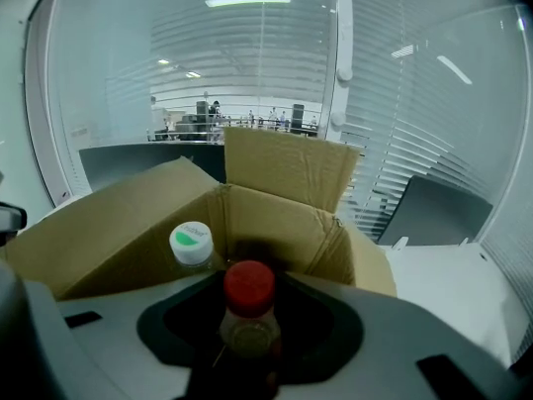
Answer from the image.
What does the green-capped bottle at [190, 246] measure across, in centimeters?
3.3 centimeters

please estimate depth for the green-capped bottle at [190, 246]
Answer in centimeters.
10.4 centimeters from the camera.

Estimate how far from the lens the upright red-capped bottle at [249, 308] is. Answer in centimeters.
Depth: 8.2 centimeters.

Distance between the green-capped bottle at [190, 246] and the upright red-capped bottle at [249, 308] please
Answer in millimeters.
~60 millimeters

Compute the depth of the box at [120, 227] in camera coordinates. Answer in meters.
It's about 0.126 meters away.

